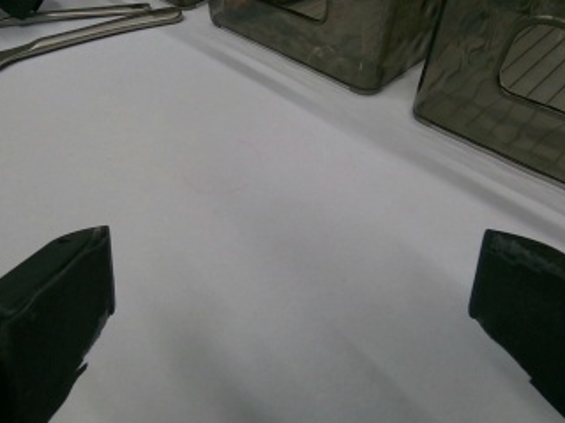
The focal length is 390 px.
I need the actual distance from the surface at (x=29, y=117) to the surface at (x=440, y=274), not the on-screen one. Roughly is fine. 0.24 meters
How far is the surface at (x=498, y=378) from where the picture was taken? Roughly is fine. 0.12 meters
Depth estimate for the surface at (x=188, y=182), please. Roughly is fine. 0.18 meters
From the camera's point of view, which is nearer: the surface at (x=80, y=291) or the surface at (x=170, y=134)? the surface at (x=80, y=291)
Compute the depth of the surface at (x=361, y=238) in camera coordinates. Roughly is fine. 0.15 meters
